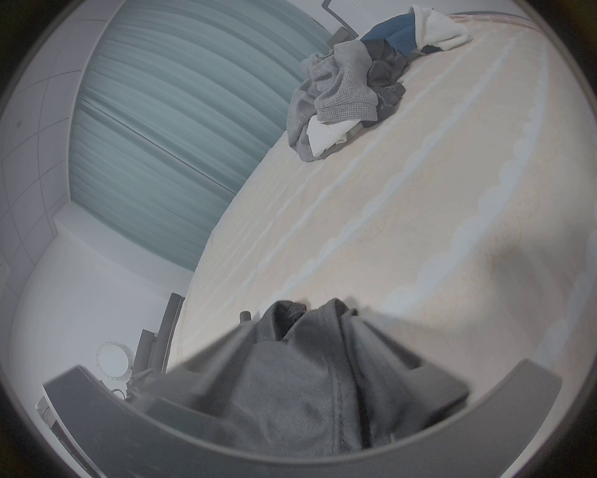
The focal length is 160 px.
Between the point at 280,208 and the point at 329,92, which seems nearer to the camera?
the point at 329,92

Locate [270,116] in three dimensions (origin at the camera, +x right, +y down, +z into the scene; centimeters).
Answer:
(-23.6, -104.3, 116.0)

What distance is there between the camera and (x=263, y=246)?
0.275 meters

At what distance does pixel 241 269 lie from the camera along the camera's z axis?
307mm

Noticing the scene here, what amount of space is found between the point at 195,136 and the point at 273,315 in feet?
5.567

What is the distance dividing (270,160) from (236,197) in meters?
0.513

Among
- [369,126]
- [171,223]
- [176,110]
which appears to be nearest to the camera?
[369,126]

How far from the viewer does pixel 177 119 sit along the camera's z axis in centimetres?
101.7

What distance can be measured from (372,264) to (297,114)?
0.308 m

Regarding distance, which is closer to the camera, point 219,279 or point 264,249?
point 264,249

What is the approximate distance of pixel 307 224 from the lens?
201mm

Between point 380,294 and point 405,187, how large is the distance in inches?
3.44

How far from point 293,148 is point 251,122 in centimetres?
120.0

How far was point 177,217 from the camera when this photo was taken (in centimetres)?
164.9

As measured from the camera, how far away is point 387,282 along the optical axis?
0.095 m

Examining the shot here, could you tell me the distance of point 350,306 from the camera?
109mm

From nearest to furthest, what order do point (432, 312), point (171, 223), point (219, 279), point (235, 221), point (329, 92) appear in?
point (432, 312)
point (329, 92)
point (219, 279)
point (235, 221)
point (171, 223)

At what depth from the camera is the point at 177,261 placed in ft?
6.879

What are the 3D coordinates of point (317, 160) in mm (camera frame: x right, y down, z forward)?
(35, -143, 274)

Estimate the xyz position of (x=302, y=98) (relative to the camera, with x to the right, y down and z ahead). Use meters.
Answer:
(0.008, -0.264, 0.244)

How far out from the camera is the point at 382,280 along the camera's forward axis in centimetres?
9.8

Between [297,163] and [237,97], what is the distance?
1294 mm
